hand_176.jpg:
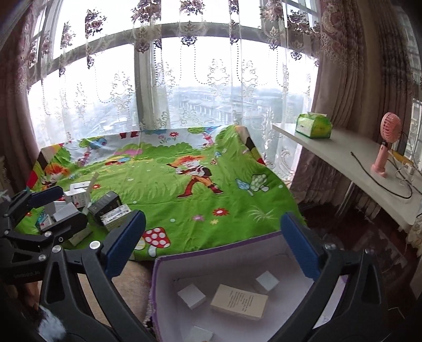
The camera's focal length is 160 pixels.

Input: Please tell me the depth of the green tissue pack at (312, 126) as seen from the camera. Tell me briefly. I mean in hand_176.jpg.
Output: About 49.7 cm from the camera.
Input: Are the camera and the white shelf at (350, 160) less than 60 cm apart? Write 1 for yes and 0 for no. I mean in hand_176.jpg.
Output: 1
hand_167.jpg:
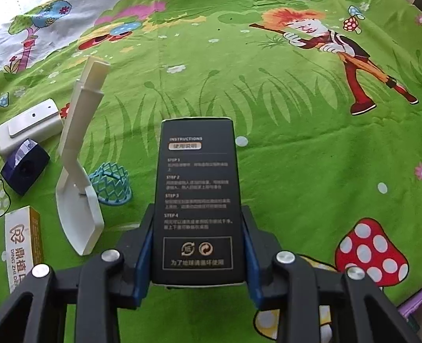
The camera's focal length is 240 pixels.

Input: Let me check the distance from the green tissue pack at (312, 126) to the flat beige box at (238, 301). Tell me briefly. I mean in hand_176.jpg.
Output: About 57.1 cm apart.
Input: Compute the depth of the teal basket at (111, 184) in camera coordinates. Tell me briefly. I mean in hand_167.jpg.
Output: Roughly 15.4 cm from the viewpoint.
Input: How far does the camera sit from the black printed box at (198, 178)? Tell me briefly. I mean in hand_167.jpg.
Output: 10.8 cm from the camera.
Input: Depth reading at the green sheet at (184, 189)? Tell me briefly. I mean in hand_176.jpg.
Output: The camera is 43.1 cm from the green sheet at (184, 189).
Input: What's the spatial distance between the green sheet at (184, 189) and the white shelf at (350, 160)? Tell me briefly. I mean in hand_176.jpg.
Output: I'd say 51.5 cm.
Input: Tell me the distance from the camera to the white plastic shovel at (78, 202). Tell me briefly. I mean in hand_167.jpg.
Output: 14.9 cm.
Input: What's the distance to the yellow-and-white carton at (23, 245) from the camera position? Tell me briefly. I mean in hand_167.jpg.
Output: The camera is 13.7 cm from the yellow-and-white carton at (23, 245).
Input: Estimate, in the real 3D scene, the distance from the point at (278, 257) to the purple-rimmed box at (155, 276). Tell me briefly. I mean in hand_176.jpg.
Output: Roughly 28.9 cm.
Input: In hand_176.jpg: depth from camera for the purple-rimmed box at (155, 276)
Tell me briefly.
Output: Somewhere near 20.1 cm.
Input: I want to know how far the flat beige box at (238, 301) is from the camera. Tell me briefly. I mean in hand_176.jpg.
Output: Somewhere near 20.7 cm.
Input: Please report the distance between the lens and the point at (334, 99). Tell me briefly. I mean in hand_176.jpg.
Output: Approximately 65.9 cm.
